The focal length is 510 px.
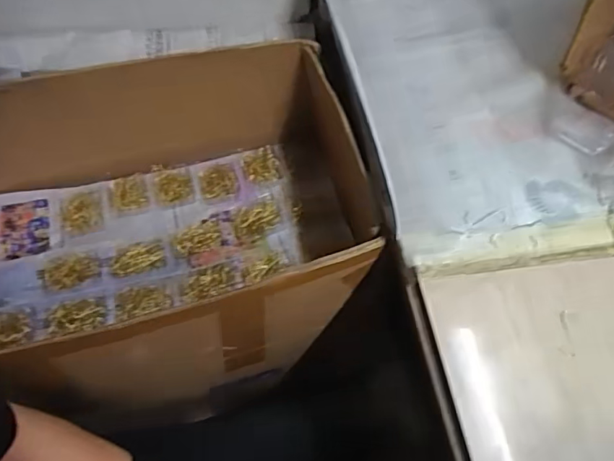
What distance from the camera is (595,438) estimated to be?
392mm

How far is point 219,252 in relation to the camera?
0.714 metres

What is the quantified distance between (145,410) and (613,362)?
0.562 m

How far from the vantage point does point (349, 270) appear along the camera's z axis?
520mm

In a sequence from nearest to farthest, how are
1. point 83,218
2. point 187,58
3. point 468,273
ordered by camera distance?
point 468,273 → point 187,58 → point 83,218

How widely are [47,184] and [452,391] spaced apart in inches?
25.20

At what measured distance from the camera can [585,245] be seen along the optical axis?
18.95 inches

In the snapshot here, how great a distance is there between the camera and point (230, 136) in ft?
2.493

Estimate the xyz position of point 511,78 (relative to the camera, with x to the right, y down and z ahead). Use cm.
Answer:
(23.6, -17.5, 59.0)

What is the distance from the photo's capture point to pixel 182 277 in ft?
2.281

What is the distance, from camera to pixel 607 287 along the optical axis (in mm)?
453

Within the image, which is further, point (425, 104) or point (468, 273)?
point (425, 104)

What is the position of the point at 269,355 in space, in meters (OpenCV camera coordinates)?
(-0.048, 0.160, 0.656)

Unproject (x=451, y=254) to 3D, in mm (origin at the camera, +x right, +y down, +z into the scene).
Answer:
(134, 22, 476)

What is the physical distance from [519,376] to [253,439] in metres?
0.366

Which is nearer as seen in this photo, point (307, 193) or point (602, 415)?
point (602, 415)

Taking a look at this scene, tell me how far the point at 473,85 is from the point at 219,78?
12.60 inches

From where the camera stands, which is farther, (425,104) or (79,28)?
(79,28)

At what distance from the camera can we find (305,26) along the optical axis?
808 millimetres

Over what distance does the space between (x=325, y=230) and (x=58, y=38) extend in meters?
0.462

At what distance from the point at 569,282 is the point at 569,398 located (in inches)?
4.04

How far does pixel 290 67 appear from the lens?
68.0 centimetres

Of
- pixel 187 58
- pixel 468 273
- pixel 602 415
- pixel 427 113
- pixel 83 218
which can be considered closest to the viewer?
pixel 602 415
